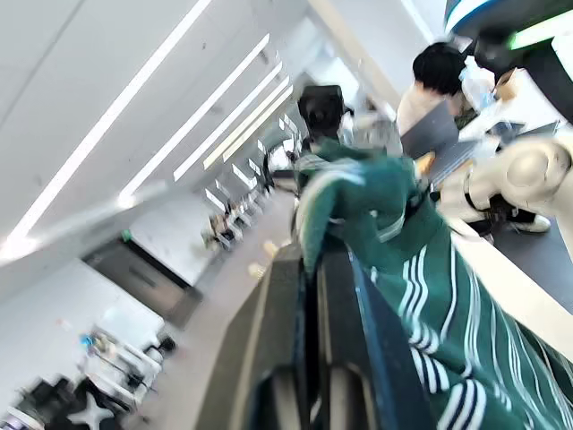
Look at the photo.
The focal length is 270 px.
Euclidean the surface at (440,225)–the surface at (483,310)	55 mm
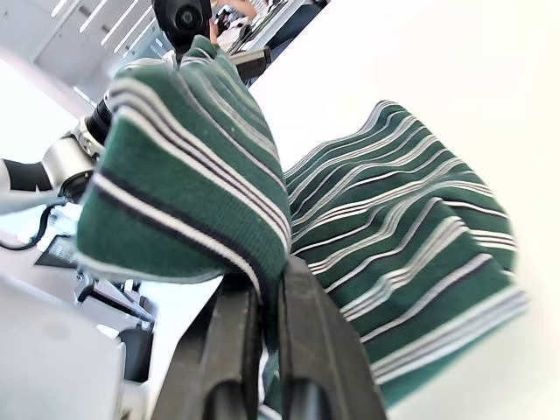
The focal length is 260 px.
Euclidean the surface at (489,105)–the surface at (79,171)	405 mm
